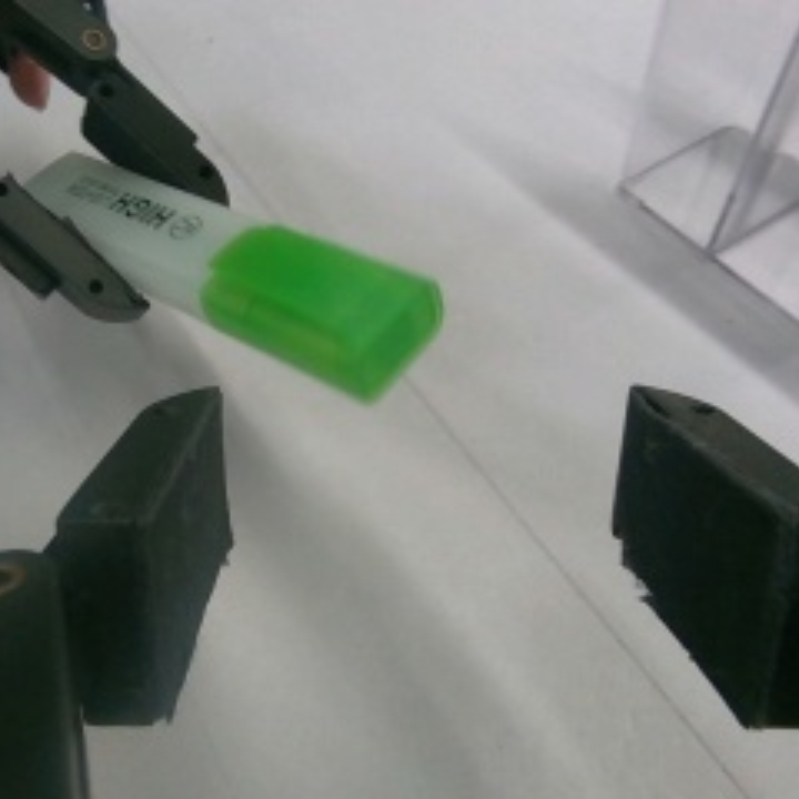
3.5 cm: is the bright green cap wider than that?
Answer:
no
Checking: how far is the bright green cap from my camera right now, in cm?
Answer:
12.5
